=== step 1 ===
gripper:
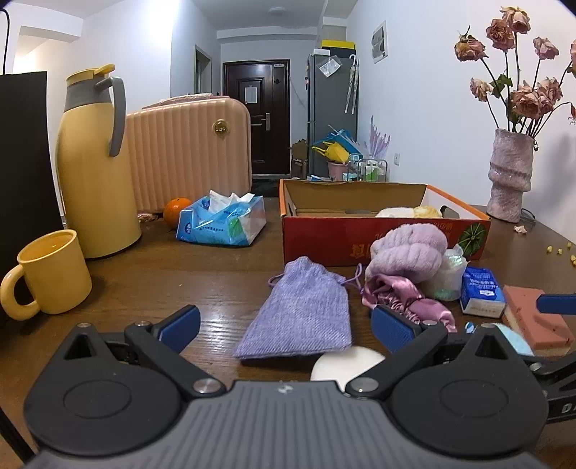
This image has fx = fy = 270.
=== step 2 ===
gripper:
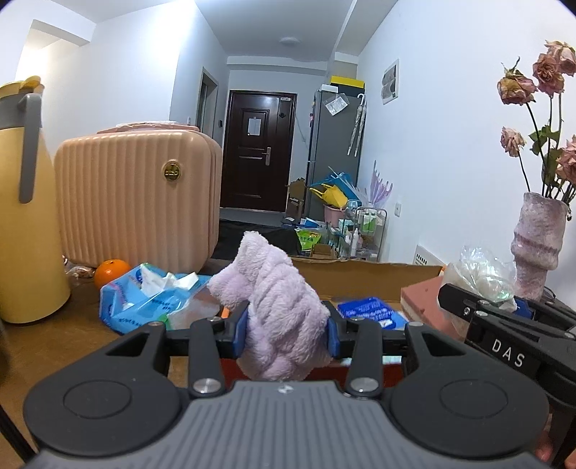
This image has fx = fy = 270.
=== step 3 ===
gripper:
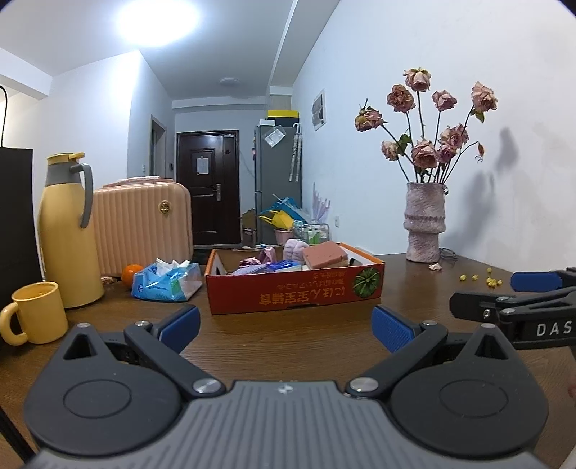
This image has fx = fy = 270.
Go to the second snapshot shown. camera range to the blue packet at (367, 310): 0.27 m
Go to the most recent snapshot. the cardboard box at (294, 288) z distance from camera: 0.46 m
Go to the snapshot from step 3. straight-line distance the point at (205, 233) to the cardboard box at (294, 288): 4.66 m
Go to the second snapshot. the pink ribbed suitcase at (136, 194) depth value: 0.35 m
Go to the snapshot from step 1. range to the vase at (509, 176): 0.49 m
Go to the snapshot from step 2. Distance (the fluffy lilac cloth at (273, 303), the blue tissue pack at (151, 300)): 0.20 m
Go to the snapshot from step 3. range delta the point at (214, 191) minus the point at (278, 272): 4.31 m
